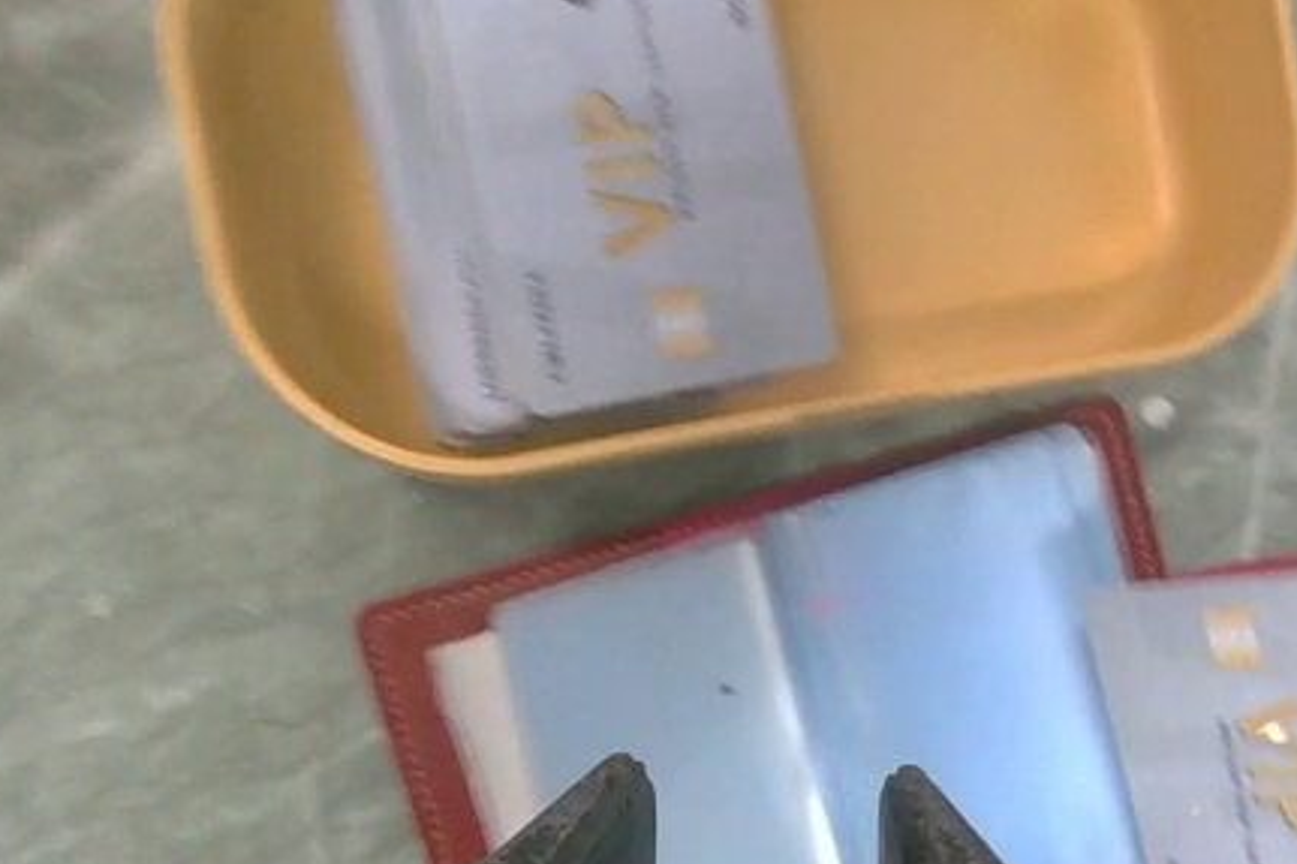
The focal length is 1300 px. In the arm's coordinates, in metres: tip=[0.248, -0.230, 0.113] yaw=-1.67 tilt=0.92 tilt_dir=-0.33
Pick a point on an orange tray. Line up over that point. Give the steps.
Orange tray: pixel (1039, 43)
Going straight down, the gripper lands at: (636, 725)
Gap right in the picture ≈ 0.081 m
Gap up in the picture ≈ 0.138 m
Picture right, in the arm's axes = (cos(yaw), sin(yaw)) = (cos(-1.67), sin(-1.67)) = (-0.099, -0.995)
Picture up, in the arm's axes = (-sin(yaw), cos(yaw)) = (0.995, -0.099)
Move = gap right · picture right + gap up · picture up = 0.081 · (-0.099, -0.995) + 0.138 · (0.995, -0.099) = (0.129, -0.094) m
Goal = tip + move = (0.248, -0.230) + (0.129, -0.094) = (0.377, -0.324) m
Distance to move = √(0.129² + (-0.094)²) = 0.160 m
Lined up before the move (within 0.02 m)? 0.160 ≥ 0.02, so no
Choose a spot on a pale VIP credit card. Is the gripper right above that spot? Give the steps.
Pale VIP credit card: pixel (1250, 666)
Going straight down, the gripper lands at: (636, 725)
Gap right in the picture ≈ 0.099 m
Gap up in the picture ≈ 0.012 m
Picture right, in the arm's axes = (cos(yaw), sin(yaw)) = (cos(-1.67), sin(-1.67)) = (-0.099, -0.995)
Picture up, in the arm's axes = (-sin(yaw), cos(yaw)) = (0.995, -0.099)
Move = gap right · picture right + gap up · picture up = 0.099 · (-0.099, -0.995) + 0.012 · (0.995, -0.099) = (0.002, -0.100) m
Goal = tip + move = (0.248, -0.230) + (0.002, -0.100) = (0.250, -0.330) m
Distance to move = √(0.002² + (-0.100)²) = 0.100 m
Lined up (within 0.02 m)? 0.100 ≥ 0.02, so no
